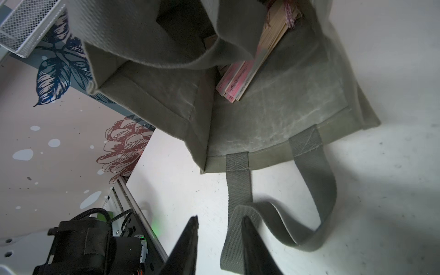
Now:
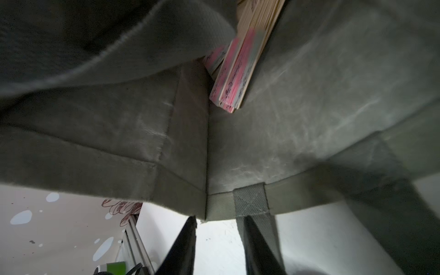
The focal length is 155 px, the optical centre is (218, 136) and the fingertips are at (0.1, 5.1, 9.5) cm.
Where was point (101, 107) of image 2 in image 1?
[161, 77]
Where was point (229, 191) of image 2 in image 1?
[223, 155]
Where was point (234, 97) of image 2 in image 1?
[237, 91]
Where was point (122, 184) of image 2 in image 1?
[171, 126]
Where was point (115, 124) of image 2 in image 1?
[167, 90]
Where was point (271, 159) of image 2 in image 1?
[255, 137]
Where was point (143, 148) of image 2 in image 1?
[180, 109]
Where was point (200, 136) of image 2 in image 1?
[207, 114]
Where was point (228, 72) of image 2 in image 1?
[235, 72]
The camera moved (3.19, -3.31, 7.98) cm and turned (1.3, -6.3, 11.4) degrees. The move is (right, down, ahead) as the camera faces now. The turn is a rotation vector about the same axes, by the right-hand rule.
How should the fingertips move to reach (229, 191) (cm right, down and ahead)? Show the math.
Same point in image 1: (223, 155)
Lens distortion: small
With the camera's turn undone = (223, 155) rotated by (-1.3, 6.3, -11.4) degrees = (244, 156)
Parallax in y = 156 - 191 = -35 px
Pixels from centre = 156 - 136 = 20 px
Depth = (focal length × move down - pixels from centre × move ahead) / parallax = (155 × (-3.31) - 20 × 7.98) / (-35) = (-513.05 - 159.6) / (-35) = -672.65 / (-35) = 19.2 cm
Right of the camera ≈ 1.4 cm
Down from the camera ≈ 6.4 cm
Offset = (right, down, depth) - fingertips = (1.4, 6.4, 19.2) - (0.1, 5.1, 9.5) = (1.3, 1.3, 9.7) cm
Would closing now pinch that exact spot? no
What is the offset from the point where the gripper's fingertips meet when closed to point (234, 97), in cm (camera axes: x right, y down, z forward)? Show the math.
Same point in image 1: (237, 91)
Lens distortion: small, but non-square pixels can throw off triangulation
Depth ≈ 23.3 cm
Right of the camera ≈ 2.4 cm
Down from the camera ≈ -5.5 cm
Offset = (right, down, depth) - fingertips = (2.4, -5.5, 23.3) - (0.1, 5.1, 9.5) = (2.3, -10.6, 13.8) cm
Would closing now pinch that exact spot? no
